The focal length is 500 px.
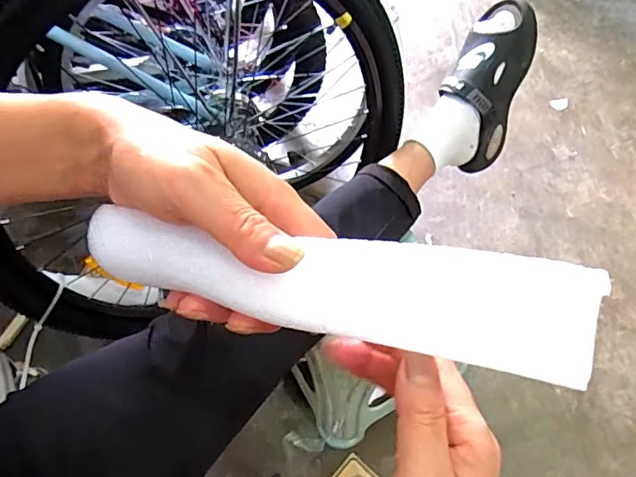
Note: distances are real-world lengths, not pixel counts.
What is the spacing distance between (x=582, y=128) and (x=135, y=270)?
1232mm

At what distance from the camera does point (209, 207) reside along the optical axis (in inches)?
8.98

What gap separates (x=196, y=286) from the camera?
25.5 centimetres

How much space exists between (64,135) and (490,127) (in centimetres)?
68.6

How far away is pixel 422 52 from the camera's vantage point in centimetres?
146.0

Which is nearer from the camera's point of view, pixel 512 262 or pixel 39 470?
pixel 512 262

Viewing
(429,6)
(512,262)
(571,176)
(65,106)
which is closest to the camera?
(512,262)

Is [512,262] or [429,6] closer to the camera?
[512,262]

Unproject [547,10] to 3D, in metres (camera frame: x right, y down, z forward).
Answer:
(0.727, -0.722, 1.569)

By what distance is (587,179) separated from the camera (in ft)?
3.634

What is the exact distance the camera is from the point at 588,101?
50.25 inches

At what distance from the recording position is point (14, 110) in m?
0.273

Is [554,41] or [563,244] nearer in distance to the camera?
[563,244]

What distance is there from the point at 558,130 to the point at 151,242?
119.3 cm

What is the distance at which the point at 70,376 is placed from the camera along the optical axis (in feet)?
1.571

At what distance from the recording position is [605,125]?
1213 mm

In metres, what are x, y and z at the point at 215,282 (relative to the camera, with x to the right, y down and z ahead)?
(-0.051, 0.022, 0.248)

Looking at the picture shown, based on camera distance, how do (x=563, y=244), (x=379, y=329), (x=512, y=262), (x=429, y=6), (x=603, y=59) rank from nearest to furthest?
(x=512, y=262), (x=379, y=329), (x=563, y=244), (x=603, y=59), (x=429, y=6)

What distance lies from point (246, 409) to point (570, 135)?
1.032m

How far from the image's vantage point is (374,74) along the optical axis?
0.736 m

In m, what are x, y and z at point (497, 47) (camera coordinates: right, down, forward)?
(0.271, -0.289, 0.750)

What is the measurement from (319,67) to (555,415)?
698mm

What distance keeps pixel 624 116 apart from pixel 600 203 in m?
0.318
